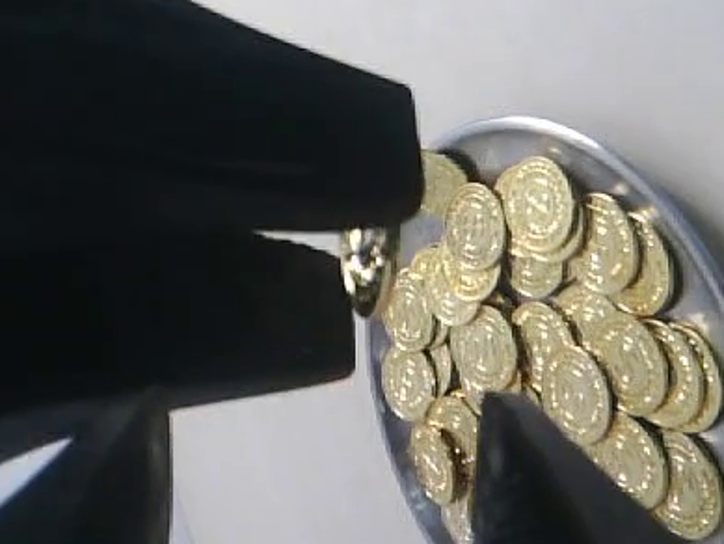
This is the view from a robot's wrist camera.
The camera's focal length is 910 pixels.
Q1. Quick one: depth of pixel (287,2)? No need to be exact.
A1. 491 mm

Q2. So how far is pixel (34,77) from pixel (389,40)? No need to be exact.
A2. 322 mm

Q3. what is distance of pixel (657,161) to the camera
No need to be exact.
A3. 302 mm

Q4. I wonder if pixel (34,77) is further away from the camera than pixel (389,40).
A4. no

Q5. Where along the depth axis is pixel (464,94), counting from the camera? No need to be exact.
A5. 379 mm

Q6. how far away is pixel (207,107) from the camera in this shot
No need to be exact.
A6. 121 mm

